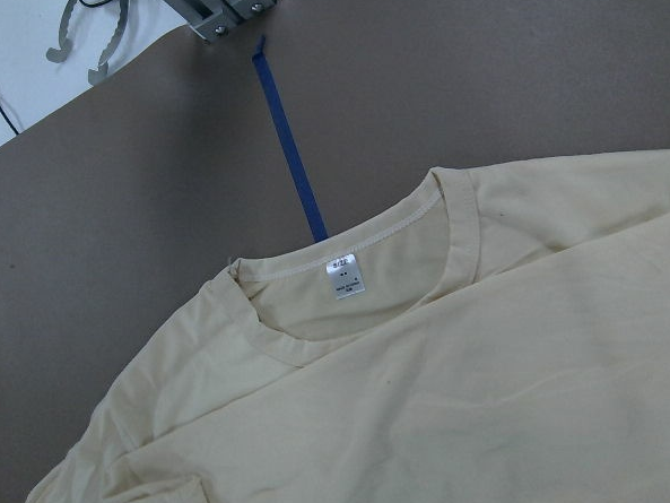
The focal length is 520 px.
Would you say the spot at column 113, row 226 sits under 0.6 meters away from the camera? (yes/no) yes
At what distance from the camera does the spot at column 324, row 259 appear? 35 centimeters
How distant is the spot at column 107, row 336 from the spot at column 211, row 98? 20 centimeters
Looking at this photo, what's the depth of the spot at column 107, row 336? 41 centimeters
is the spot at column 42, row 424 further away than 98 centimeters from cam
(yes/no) no
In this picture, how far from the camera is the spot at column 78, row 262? 43 centimeters
